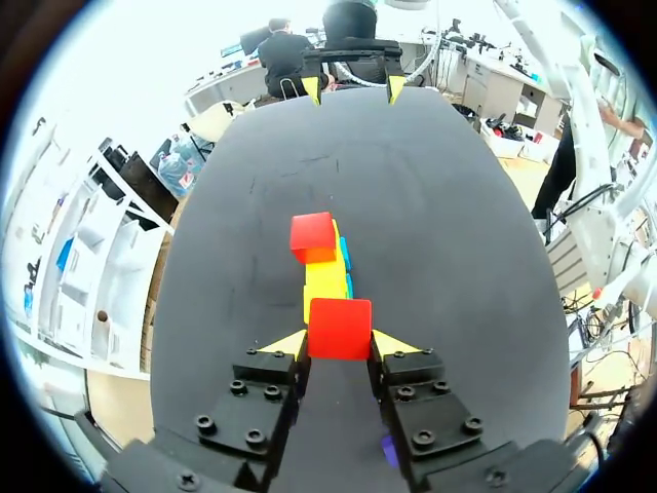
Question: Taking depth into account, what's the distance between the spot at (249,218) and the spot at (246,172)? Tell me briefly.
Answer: Estimated: 134 millimeters.

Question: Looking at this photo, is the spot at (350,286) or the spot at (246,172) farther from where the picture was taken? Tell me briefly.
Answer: Looks like the spot at (246,172).

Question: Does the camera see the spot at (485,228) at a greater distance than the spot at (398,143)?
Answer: no

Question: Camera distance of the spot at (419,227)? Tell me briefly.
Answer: 285 millimeters, roughly.

